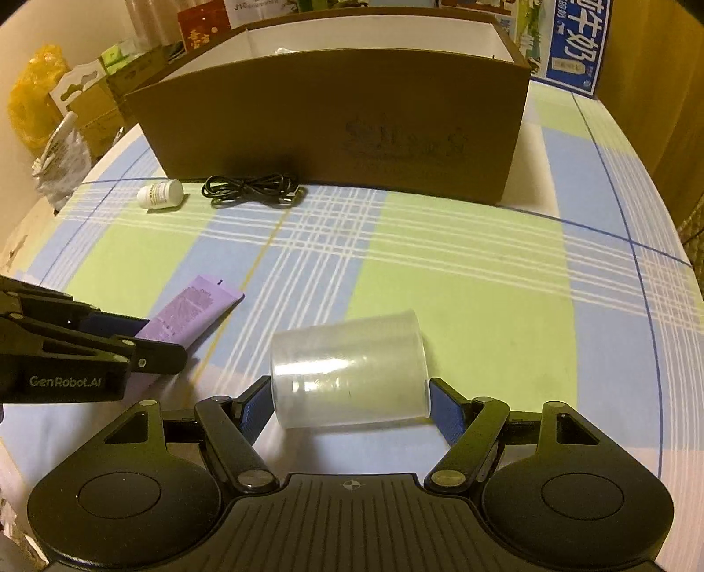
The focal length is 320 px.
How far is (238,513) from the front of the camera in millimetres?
46

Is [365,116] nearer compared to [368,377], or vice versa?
[368,377]

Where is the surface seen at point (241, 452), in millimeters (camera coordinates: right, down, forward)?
(-25, 34, 66)

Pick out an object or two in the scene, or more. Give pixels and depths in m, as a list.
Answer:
- translucent plastic cup (350, 370): 0.130 m

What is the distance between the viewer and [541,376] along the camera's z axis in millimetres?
163

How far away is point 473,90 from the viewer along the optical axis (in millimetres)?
161

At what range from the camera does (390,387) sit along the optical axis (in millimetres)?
126

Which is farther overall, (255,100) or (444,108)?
(255,100)

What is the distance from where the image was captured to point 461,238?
22.3 centimetres

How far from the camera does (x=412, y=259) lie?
0.710ft

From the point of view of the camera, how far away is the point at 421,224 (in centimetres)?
23.3

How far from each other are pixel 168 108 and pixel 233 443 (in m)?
0.288

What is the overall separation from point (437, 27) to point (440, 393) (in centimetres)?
41.3

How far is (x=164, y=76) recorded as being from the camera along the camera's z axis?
0.806 ft

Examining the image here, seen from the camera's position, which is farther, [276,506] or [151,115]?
[151,115]

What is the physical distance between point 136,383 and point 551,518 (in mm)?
211

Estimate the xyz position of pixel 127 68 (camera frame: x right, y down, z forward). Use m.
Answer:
(-0.800, -0.843, 0.735)

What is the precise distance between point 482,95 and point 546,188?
4.96 inches
